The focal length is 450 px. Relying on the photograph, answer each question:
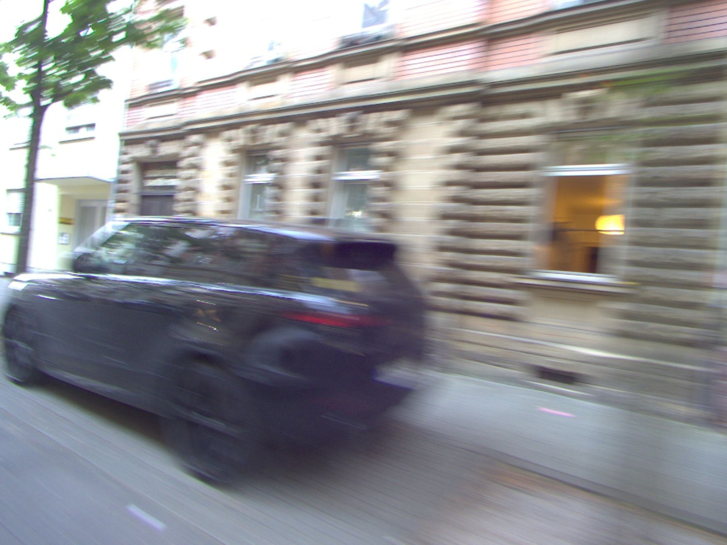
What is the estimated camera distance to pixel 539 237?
20.6ft

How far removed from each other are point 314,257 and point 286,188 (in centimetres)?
600

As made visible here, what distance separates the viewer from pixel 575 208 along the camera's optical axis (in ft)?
36.5

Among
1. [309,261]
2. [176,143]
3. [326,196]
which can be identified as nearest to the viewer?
[309,261]

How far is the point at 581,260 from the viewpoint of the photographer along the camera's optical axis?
11.8m

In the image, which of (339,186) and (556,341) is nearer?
(556,341)

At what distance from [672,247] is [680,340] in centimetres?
46

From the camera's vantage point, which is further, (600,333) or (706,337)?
(600,333)

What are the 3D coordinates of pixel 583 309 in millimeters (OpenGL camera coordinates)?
(2939, -468, -5805)

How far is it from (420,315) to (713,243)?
13.3 ft

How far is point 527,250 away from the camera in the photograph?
615 cm

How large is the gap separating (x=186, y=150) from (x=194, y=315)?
8.67m

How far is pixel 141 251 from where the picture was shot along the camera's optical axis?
3732 mm

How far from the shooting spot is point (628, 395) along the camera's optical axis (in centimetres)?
530

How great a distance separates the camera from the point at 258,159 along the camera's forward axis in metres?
10.0

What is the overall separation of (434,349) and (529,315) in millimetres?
3172

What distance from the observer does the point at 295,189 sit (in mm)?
8583

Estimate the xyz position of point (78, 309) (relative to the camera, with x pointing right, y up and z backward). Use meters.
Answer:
(-2.36, -0.30, -3.87)

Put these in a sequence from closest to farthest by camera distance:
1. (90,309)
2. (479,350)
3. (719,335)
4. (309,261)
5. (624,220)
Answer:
(309,261) → (90,309) → (719,335) → (624,220) → (479,350)

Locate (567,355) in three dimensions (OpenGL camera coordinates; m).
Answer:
(2.68, -1.05, -5.71)

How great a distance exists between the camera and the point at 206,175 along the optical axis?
10.1 m

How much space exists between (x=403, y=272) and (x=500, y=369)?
3.44 meters

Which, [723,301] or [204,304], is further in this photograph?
[723,301]
